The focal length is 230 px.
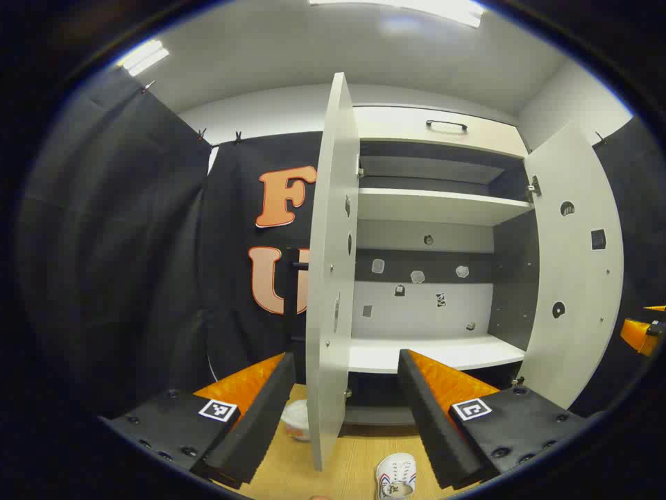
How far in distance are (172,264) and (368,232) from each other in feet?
2.883

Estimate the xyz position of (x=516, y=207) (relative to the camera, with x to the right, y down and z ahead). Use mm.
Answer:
(502, -137, 445)

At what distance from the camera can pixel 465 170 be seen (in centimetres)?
61.7

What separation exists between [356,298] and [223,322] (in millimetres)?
679

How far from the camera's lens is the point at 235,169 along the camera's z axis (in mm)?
1081

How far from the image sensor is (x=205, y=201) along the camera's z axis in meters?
1.055

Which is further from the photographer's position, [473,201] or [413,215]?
[413,215]

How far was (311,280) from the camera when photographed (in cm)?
21.7

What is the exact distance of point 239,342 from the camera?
0.907 meters

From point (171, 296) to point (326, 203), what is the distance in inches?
37.18

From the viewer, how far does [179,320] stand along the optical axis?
0.775m

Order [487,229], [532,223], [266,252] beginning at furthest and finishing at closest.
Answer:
[266,252], [487,229], [532,223]

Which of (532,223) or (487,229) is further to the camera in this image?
(487,229)

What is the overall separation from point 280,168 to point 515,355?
1271 mm

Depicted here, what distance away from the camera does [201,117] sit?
4.192ft

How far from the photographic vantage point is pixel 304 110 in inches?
46.86

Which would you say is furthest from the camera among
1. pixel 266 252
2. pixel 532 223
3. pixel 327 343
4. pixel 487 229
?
pixel 266 252

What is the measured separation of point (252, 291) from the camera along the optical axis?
0.938 meters

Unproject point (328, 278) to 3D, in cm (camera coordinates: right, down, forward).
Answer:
(-0.5, 3.6, 24.0)

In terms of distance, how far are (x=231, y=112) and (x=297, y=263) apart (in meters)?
1.744

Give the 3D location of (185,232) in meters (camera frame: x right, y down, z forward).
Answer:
(-0.730, -0.101, 0.917)

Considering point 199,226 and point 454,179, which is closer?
point 454,179

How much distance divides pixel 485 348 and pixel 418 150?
2.241ft
